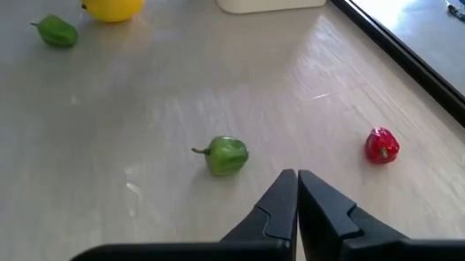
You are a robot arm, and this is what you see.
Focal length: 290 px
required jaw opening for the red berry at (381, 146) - 3 cm.
